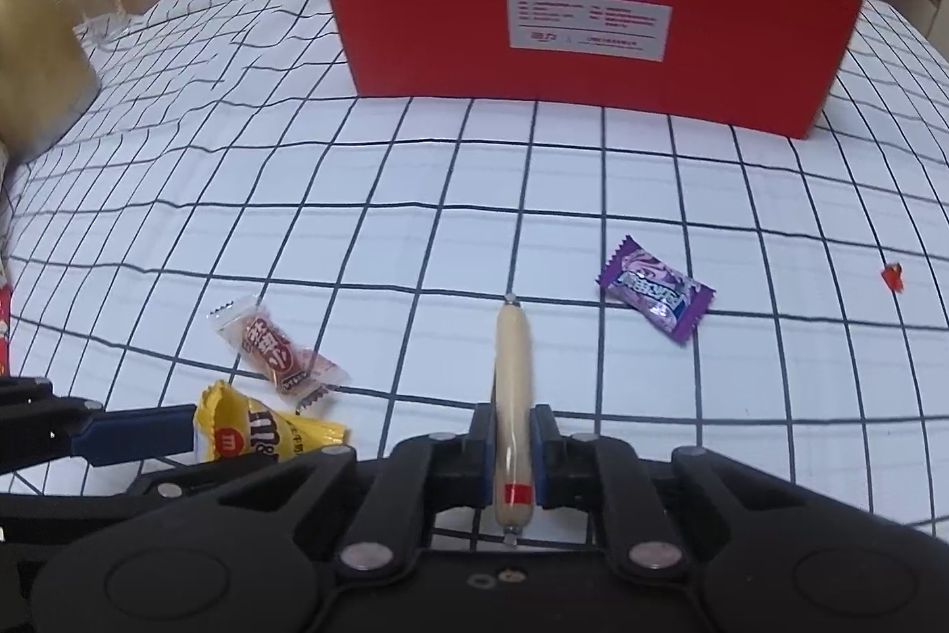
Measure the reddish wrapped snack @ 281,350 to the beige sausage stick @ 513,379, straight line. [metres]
approx 0.092 m
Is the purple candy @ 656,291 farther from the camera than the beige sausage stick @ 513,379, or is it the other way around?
The purple candy.
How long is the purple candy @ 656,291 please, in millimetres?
Roughly 44 mm.
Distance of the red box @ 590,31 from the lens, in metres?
0.214 m or so.
